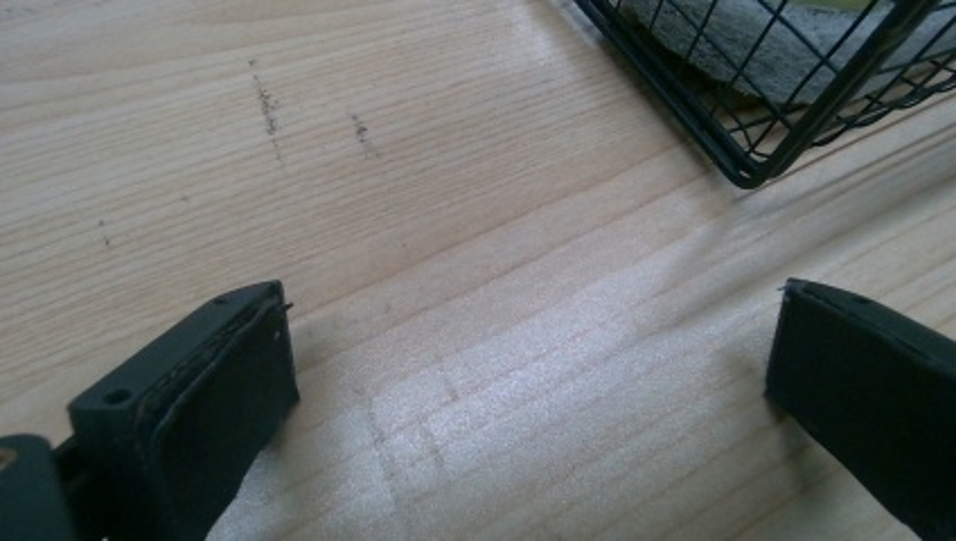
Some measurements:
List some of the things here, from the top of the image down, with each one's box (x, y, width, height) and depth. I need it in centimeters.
- black wire basket: [575, 0, 381, 189]; 11.4 cm
- gray cloth: [622, 0, 334, 104]; 10.7 cm

